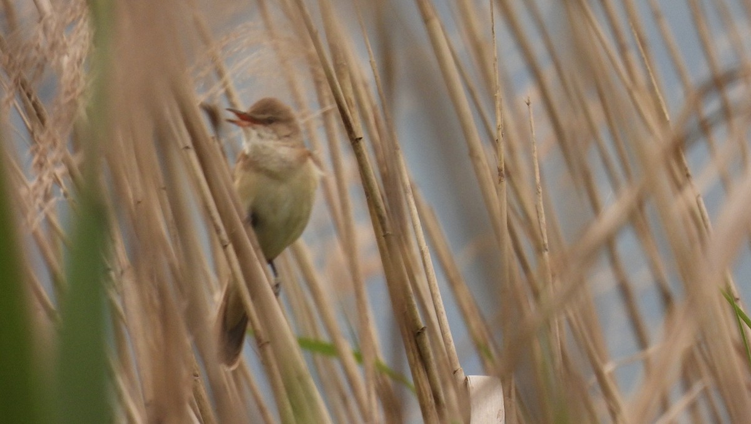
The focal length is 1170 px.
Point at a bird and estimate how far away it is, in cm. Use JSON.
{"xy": [266, 201], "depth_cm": 74.5}
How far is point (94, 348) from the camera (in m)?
0.350
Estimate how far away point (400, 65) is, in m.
0.405
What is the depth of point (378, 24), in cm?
40.1
